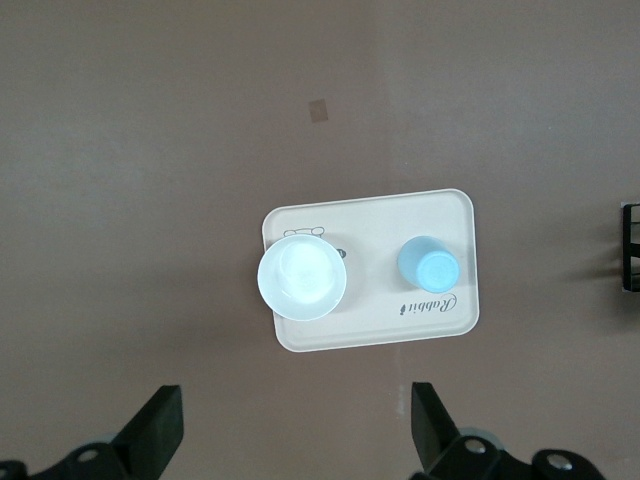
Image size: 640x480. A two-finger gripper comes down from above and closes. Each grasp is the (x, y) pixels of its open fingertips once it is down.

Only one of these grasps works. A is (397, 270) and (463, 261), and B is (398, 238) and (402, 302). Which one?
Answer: A

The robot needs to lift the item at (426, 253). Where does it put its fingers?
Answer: [[409, 289], [446, 240]]

